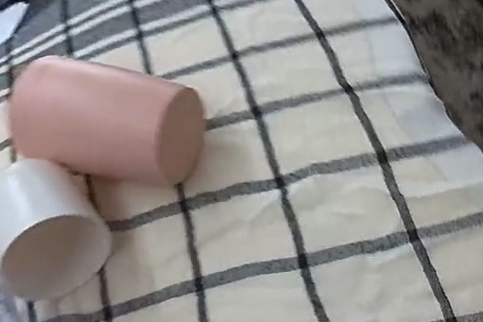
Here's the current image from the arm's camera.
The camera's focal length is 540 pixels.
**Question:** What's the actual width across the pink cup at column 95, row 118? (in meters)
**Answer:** ~0.065 meters

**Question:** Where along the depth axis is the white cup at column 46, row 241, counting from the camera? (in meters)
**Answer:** ~0.292 meters

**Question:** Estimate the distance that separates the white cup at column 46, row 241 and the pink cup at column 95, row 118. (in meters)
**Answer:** ~0.074 meters

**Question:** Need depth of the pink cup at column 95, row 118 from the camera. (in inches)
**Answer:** ~11.8 inches

